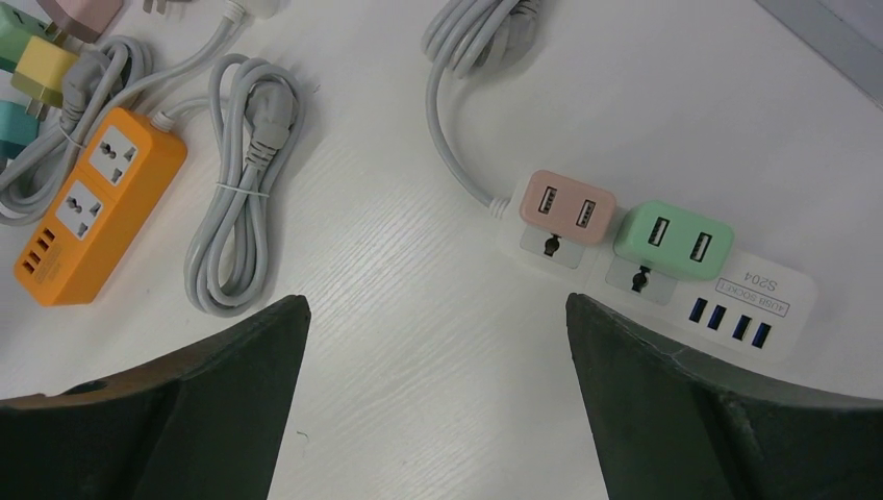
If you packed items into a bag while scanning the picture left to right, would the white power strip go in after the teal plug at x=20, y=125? Yes.
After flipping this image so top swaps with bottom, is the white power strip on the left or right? Right.
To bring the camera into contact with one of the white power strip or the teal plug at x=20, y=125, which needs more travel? The teal plug.
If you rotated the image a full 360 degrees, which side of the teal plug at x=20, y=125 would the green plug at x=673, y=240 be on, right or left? Right.
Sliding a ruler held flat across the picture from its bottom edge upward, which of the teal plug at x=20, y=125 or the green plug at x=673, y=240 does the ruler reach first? The green plug.
